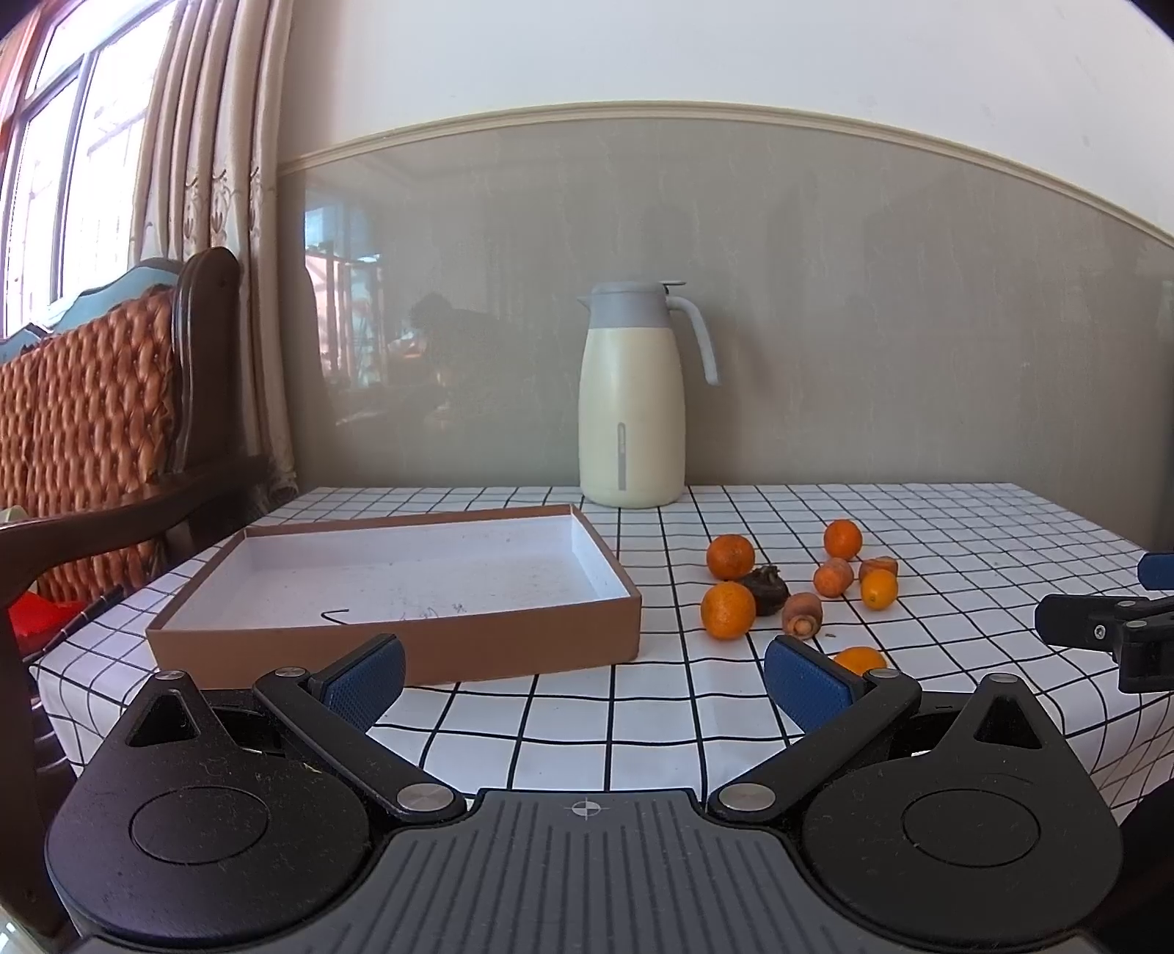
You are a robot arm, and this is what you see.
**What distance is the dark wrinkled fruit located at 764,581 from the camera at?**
39.7 cm

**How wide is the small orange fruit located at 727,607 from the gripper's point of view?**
3.8 cm

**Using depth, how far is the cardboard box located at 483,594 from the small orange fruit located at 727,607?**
19.7 cm

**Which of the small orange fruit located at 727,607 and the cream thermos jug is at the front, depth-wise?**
The small orange fruit

